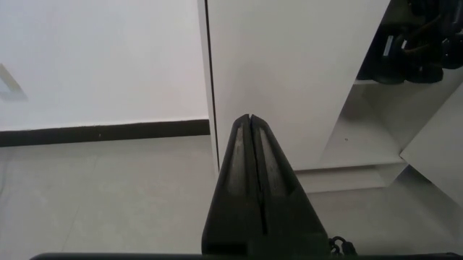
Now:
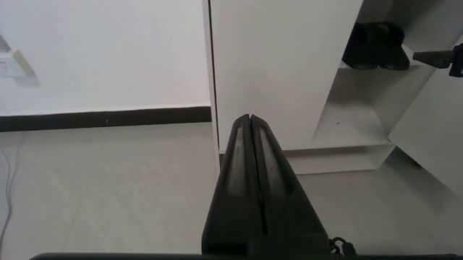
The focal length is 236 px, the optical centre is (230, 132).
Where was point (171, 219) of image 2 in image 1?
[167, 244]
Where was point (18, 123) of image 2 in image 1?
[5, 138]
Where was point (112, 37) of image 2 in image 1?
[102, 49]
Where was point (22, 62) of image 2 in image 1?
[6, 76]
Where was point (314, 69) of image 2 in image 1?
[325, 90]
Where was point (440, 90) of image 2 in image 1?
out of view
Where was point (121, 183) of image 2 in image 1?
[114, 203]
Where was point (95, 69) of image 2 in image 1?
[85, 83]
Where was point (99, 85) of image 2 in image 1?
[90, 99]
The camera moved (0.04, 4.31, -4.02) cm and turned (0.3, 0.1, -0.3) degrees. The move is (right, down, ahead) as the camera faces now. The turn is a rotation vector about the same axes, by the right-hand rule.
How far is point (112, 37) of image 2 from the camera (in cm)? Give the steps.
Same point in image 1: (102, 49)
Lens distortion: small
With the camera's turn undone = (102, 49) rotated by (-0.3, -0.1, 0.3) degrees = (102, 50)
Disparity in y = 50 − 37 = 13 px
Pixels from centre = 50 − 132 = -82 px
Depth = (focal length × move down − pixels from centre × move ahead) ÷ disparity = (236 × 4.31 − (-82) × (-4.02)) ÷ 13 = (1017.16 − 329.64) ÷ 13 = 687.52 ÷ 13 = 52.9 cm
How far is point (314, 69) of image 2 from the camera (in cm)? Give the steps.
Same point in image 1: (325, 90)
Lens distortion: small
With the camera's turn undone = (325, 90) rotated by (-0.3, -0.1, 0.3) degrees = (325, 92)
Disparity in y = 92 − 69 = 23 px
Pixels from centre = 92 − 132 = -40 px
Depth = (focal length × move down − pixels from centre × move ahead) ÷ disparity = (236 × 4.31 − (-40) × (-4.02)) ÷ 23 = (1017.16 − 160.8) ÷ 23 = 856.36 ÷ 23 = 37.2 cm
